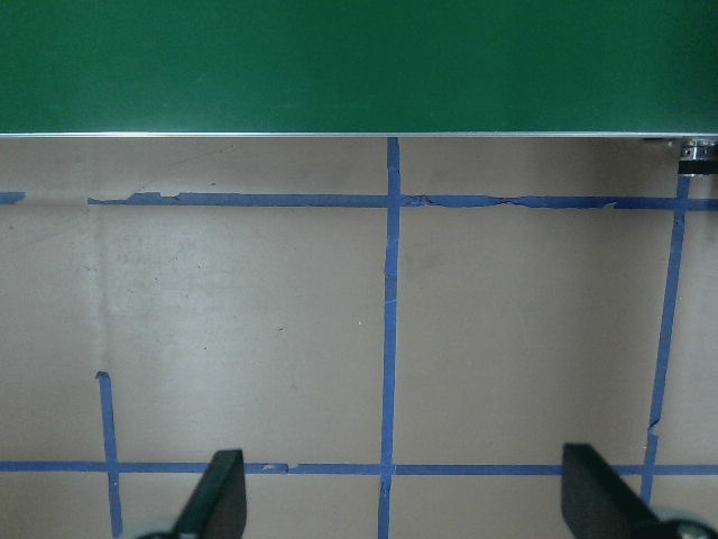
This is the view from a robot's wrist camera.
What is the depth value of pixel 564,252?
Estimated at 433 millimeters.
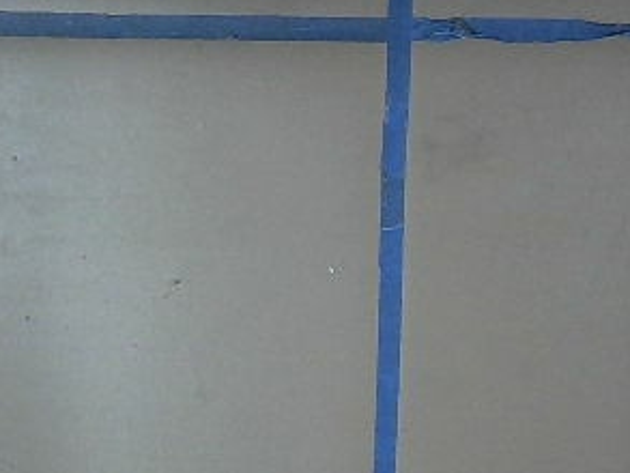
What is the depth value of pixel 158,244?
Estimated at 431 millimeters.
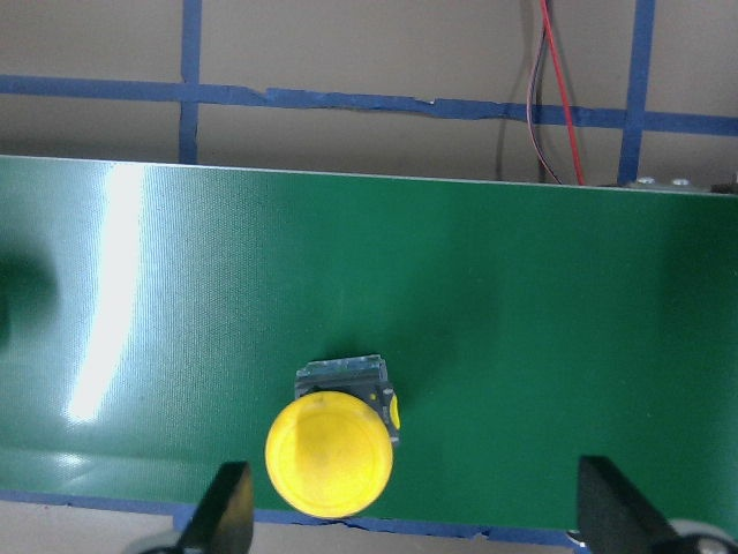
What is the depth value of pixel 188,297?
Estimated at 232 millimeters.
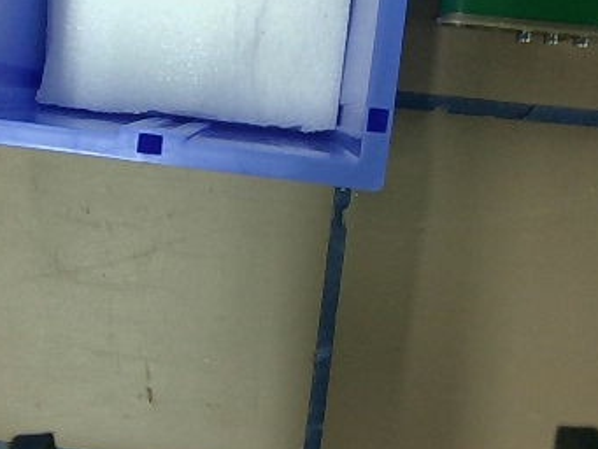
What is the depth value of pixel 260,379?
Estimated at 505 millimeters.
